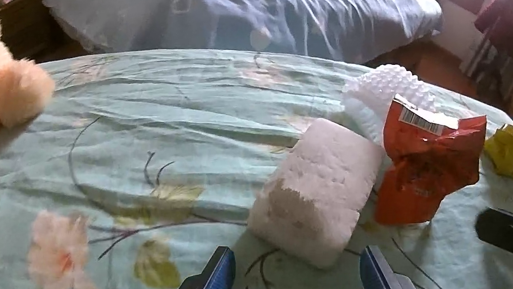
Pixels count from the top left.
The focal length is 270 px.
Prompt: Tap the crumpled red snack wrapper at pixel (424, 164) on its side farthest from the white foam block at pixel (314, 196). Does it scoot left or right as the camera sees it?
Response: left

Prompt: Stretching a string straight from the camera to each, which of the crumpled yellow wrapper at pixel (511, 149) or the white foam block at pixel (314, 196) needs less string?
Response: the white foam block

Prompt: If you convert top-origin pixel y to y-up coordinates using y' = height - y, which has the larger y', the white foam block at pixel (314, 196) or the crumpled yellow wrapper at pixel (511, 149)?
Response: the crumpled yellow wrapper

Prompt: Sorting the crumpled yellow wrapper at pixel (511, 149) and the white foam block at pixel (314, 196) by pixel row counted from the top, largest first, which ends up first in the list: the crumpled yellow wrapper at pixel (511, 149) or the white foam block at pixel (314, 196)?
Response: the white foam block

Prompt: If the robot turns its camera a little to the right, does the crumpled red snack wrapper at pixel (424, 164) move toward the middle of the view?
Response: yes

